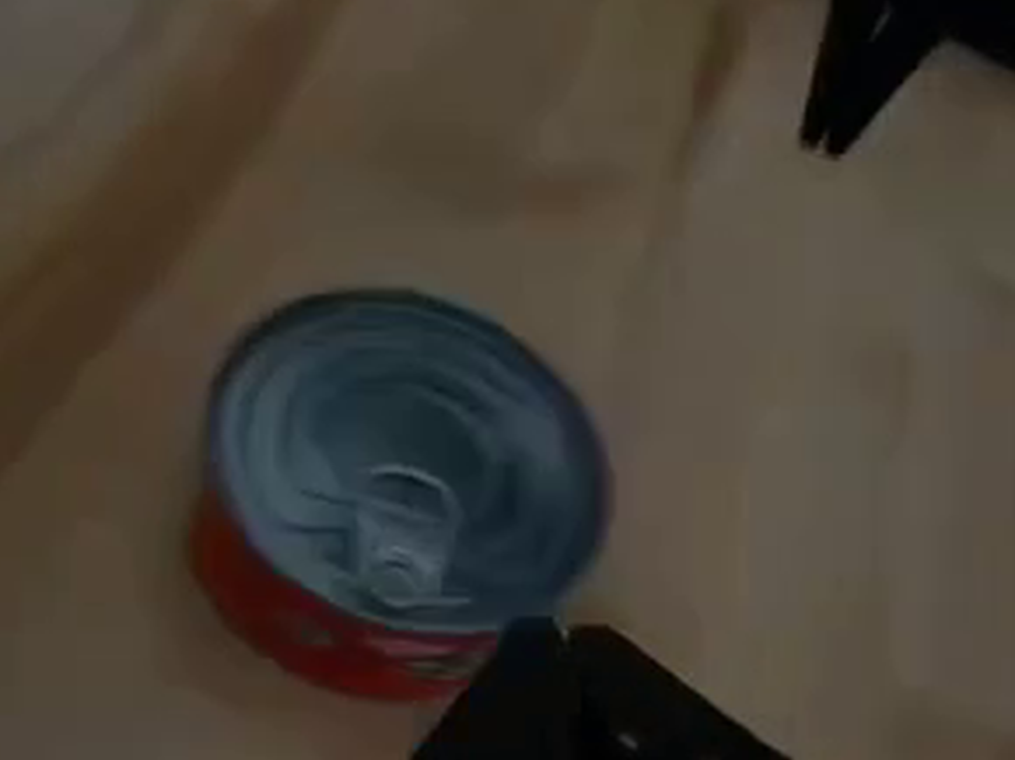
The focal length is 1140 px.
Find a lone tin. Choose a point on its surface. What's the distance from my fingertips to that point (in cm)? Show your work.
Where the fingertips would meet: pixel (582, 684), depth ≈ 11.0 cm
Lone tin: pixel (397, 495), depth ≈ 22.8 cm
Ahead = object depth − fingertip depth = 22.8 − 11.0 = 11.8 cm
Right of the fingertips ≈ -2.6 cm
Down from the fingertips ≈ -1.7 cm
Straight-line distance = √(ahead² + right² + down²) = √(11.8² + (-2.6)² + (-1.7)²) = 12.2 cm
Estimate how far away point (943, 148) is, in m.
0.444
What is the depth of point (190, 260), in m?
0.285
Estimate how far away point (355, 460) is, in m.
0.229
